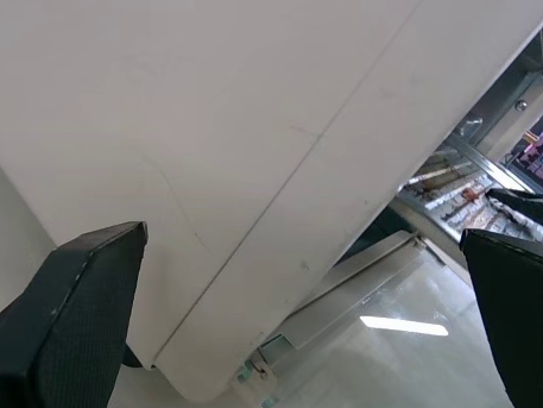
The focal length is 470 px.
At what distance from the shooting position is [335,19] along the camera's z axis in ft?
0.346

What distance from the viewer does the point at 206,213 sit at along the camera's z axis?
0.119 meters

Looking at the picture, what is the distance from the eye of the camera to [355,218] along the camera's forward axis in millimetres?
106

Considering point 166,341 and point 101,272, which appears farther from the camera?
point 166,341

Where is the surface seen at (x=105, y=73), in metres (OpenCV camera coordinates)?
(-0.046, -0.036, 0.131)

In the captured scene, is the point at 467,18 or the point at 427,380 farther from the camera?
the point at 427,380

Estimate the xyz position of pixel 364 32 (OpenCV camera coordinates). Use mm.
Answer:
(20, -38, 103)

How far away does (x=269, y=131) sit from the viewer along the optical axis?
11.2 centimetres

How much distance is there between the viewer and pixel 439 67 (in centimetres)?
9.7

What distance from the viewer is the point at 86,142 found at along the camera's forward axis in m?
0.136

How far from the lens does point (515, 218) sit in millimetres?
254

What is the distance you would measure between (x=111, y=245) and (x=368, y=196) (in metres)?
0.055

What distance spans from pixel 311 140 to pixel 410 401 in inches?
9.48

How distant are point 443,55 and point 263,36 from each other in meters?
0.042

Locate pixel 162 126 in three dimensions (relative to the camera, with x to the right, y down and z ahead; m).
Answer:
(-0.029, -0.020, 0.124)

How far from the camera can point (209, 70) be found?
118 millimetres

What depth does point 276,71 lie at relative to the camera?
0.111 metres

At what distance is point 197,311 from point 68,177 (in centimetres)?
5.9

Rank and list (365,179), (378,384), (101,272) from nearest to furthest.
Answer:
(101,272)
(365,179)
(378,384)

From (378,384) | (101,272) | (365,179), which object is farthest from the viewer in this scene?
(378,384)

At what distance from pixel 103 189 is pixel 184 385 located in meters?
0.060

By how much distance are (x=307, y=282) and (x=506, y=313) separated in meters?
0.043

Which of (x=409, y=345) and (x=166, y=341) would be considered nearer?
(x=166, y=341)
